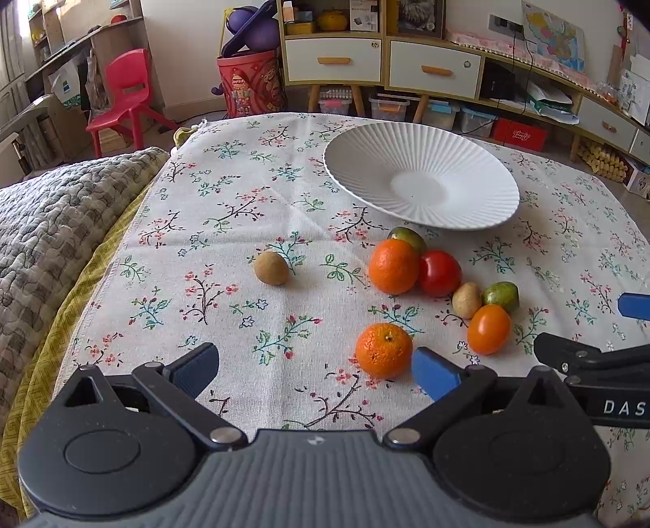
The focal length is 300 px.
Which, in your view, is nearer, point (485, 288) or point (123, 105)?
point (485, 288)

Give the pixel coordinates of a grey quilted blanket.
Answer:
[45, 219]

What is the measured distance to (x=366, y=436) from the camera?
6.1 cm

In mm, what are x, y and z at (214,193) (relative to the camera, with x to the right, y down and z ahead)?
(-116, -96, 324)

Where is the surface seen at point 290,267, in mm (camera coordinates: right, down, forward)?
(-22, -9, 254)

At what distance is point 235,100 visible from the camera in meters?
1.085

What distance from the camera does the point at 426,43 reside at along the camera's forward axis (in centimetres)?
81.3

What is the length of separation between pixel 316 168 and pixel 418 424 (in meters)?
0.331

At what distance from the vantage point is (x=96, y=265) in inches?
10.34

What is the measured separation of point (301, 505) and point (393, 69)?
1251 mm

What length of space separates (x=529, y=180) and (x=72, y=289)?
0.602m

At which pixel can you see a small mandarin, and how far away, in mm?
(384, 350), 175 mm

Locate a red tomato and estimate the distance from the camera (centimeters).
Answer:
(440, 273), 21.5 centimeters

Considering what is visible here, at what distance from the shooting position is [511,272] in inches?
9.42

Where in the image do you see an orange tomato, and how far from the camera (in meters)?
[488,329], 0.184 meters

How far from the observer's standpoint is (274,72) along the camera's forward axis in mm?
1045

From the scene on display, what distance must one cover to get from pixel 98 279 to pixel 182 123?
1452 mm

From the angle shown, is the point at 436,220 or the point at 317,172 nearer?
the point at 436,220

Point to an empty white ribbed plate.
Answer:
(455, 163)

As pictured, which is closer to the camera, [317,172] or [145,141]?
[317,172]

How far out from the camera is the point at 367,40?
84.7 centimetres

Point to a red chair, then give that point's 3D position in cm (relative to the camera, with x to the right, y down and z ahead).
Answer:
[124, 96], at (-89.8, -85.2, 101.3)

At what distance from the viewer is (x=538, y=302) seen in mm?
215
